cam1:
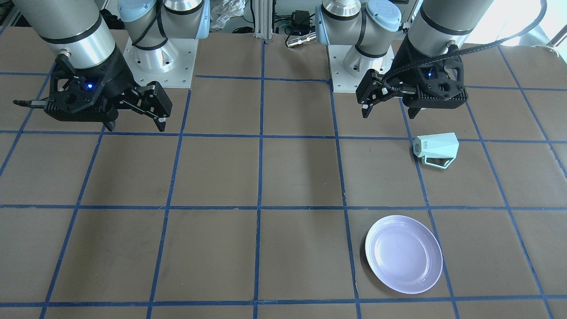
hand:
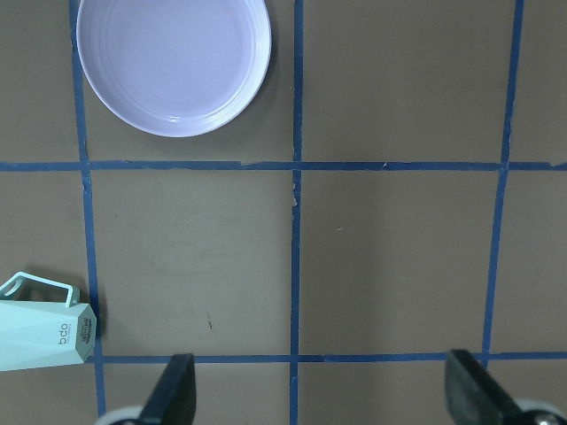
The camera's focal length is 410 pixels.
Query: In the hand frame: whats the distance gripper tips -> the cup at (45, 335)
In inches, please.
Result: approx. 15.3 inches
